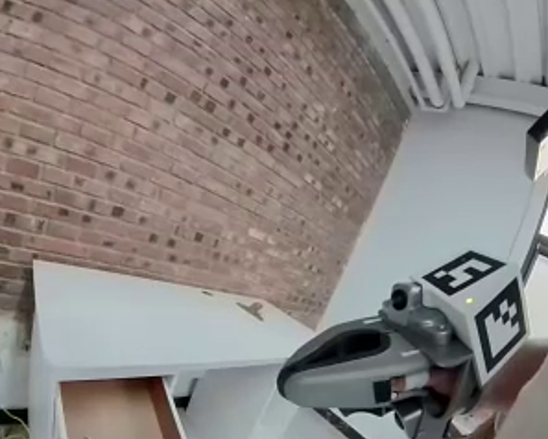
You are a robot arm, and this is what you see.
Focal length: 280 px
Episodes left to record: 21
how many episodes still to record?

21 episodes

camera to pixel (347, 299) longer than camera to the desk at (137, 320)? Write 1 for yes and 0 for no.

1

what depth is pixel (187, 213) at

approx. 122.8 cm

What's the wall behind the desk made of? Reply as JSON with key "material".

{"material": "brick"}

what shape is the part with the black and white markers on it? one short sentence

It is shaped like a cube.

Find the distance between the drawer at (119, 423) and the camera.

approx. 53.3 cm

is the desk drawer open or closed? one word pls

Open

